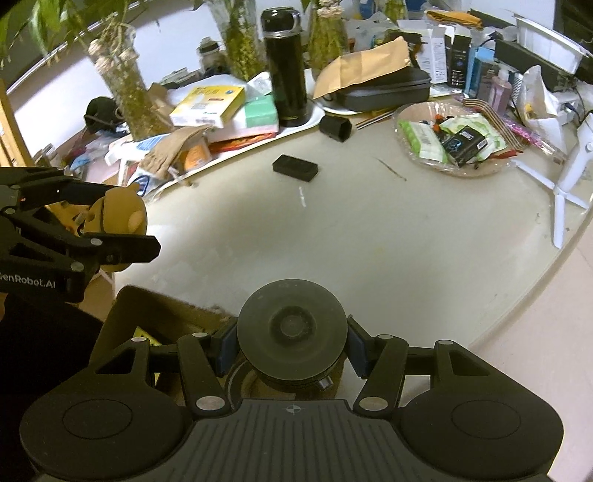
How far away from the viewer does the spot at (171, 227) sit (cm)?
40.4 cm.
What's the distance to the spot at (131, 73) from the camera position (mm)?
400 mm.
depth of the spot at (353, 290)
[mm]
310 mm.
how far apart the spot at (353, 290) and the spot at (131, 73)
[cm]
57.8 cm.
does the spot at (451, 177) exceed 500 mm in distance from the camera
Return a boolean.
False
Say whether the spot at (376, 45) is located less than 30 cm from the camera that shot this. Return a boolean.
False
